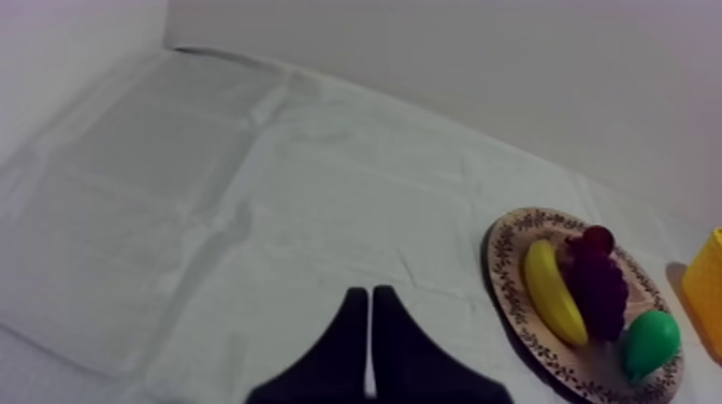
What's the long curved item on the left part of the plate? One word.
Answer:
Banana
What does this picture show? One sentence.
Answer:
A wrist-camera view of a dark gripper over a white-covered surface, with a decorated plate of fruit off to the right.
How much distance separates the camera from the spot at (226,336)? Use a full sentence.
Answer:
The spot at (226,336) sits 12 inches from the camera.
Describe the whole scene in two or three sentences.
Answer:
A patterned plate of colorful fruit, which looks like toy fruit, sits on a creased white-covered surface toward the right. Part of a yellow object shows at the right edge, and two dark gripper fingers come in from the bottom. The rest of the surface is empty, with a plain pale wall behind it.
